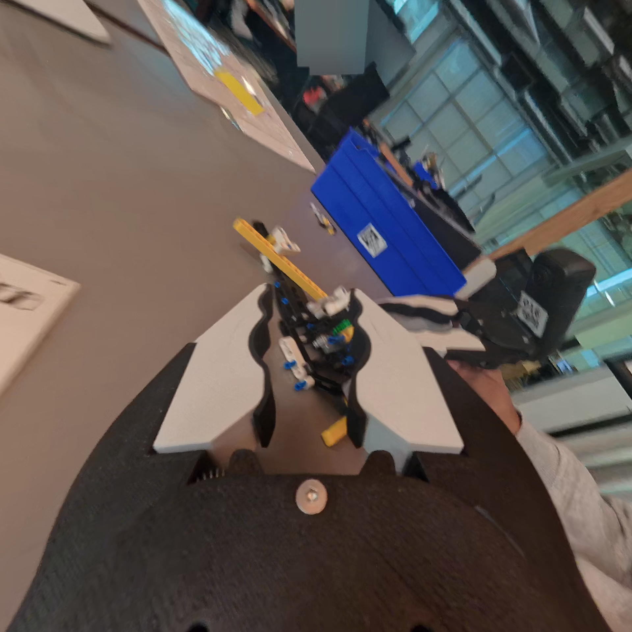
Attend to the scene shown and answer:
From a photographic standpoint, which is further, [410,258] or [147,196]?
[410,258]

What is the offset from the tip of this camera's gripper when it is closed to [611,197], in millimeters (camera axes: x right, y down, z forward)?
(2203, -871, 1825)

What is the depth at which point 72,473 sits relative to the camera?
0.305ft

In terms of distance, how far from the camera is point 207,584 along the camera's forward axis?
1.58 inches

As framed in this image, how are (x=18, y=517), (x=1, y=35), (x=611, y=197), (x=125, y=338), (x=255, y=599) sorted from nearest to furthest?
1. (x=255, y=599)
2. (x=18, y=517)
3. (x=125, y=338)
4. (x=1, y=35)
5. (x=611, y=197)

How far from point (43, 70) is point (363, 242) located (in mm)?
364

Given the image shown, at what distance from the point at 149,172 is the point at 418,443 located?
0.242m

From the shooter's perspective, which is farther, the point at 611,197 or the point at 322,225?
the point at 611,197

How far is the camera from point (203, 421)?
0.222 ft

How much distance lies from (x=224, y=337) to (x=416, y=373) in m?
0.067

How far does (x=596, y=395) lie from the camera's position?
2357 mm

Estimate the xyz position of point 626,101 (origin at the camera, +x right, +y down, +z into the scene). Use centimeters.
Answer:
(355.3, -245.2, 303.6)

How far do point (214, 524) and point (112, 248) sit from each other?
0.156 meters

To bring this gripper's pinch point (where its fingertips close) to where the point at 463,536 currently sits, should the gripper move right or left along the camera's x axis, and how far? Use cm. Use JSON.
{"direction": "right", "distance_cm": 2.5}

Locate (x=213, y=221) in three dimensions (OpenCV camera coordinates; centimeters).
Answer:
(-8.5, -7.8, 21.9)

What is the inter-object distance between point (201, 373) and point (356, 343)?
0.058 metres

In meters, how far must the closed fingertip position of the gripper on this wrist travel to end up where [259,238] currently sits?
0.089

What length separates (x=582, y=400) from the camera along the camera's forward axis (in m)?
2.411

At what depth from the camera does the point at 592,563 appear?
0.262 metres

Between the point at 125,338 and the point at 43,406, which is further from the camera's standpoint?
the point at 125,338

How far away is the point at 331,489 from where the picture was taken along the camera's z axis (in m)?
0.051

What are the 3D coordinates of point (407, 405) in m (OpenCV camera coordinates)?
(0.025, 0.024, 0.072)

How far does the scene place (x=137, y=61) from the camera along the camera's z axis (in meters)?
0.267

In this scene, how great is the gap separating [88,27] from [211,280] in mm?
263

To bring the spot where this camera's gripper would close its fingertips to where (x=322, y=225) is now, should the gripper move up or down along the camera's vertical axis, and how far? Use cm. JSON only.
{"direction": "up", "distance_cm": 11.7}

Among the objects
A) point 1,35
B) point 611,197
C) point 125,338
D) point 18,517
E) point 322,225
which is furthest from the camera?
point 611,197

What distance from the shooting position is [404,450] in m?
0.064
